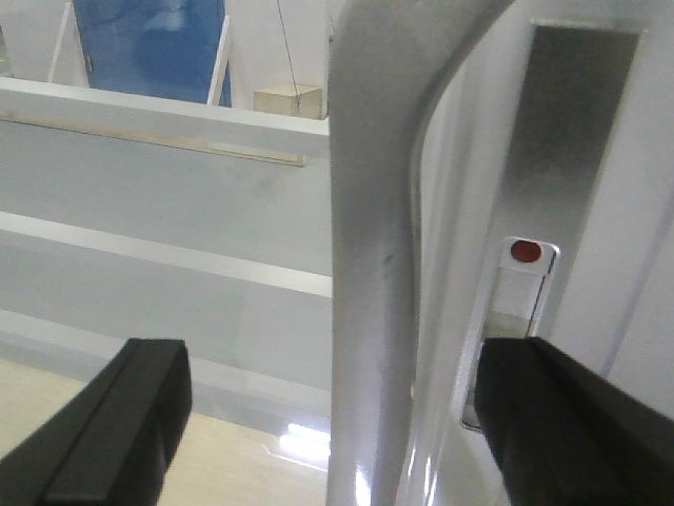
the curved silver-grey pull handle @ 369,265 depth value: 0.15 m
point 552,285 depth estimate: 0.18 m
distance point 589,36 to the curved silver-grey pull handle @ 369,265: 0.09 m
foreground pick, point 589,36 vs point 579,205: point 589,36
